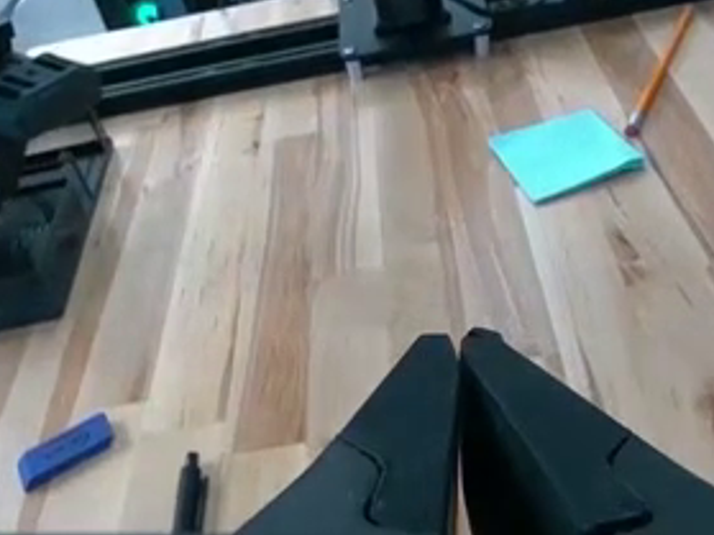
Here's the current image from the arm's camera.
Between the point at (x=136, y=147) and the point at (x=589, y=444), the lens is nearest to the point at (x=589, y=444).
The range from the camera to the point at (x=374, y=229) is 52.7 cm.
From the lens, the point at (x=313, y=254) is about 52.1 cm away.
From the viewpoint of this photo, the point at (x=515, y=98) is 60.5 cm away.
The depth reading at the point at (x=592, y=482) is 6.6 cm.
